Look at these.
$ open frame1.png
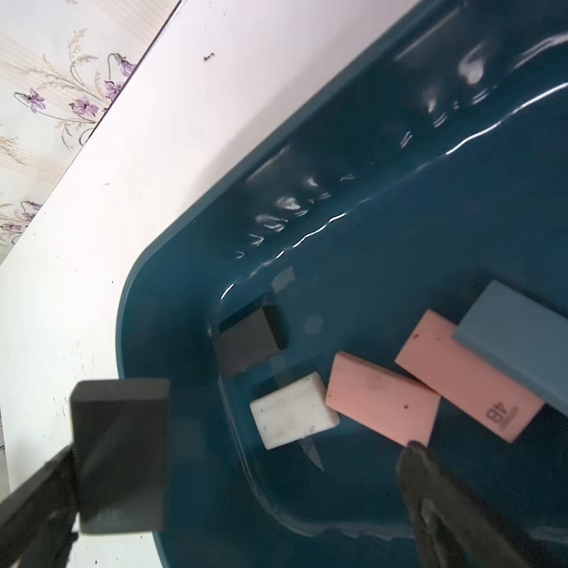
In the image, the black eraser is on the left.
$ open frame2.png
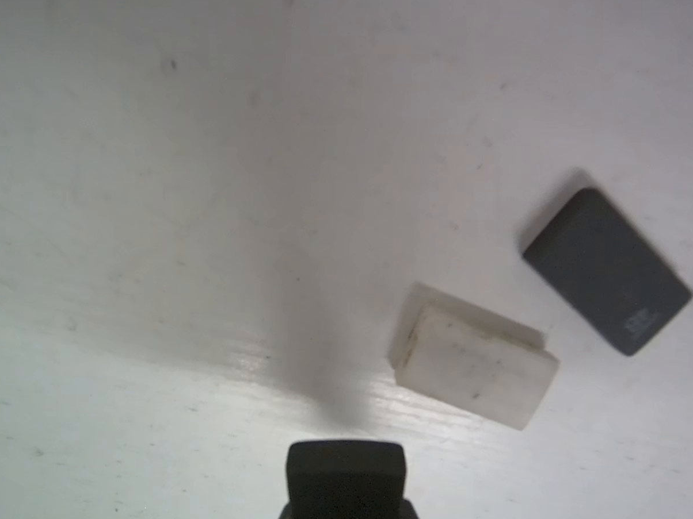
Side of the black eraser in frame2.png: right.
